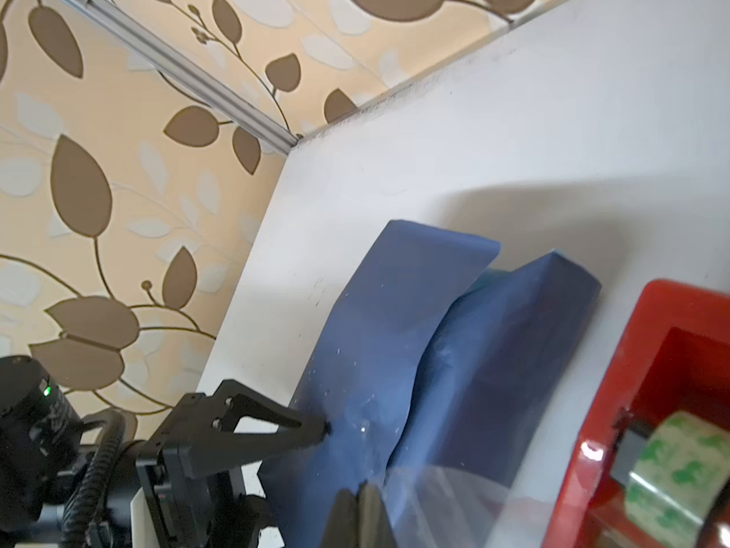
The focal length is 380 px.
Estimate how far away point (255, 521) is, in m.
0.274
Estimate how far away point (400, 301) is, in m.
0.217
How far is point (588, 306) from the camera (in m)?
0.193
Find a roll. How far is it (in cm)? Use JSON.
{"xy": [679, 479], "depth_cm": 11.3}
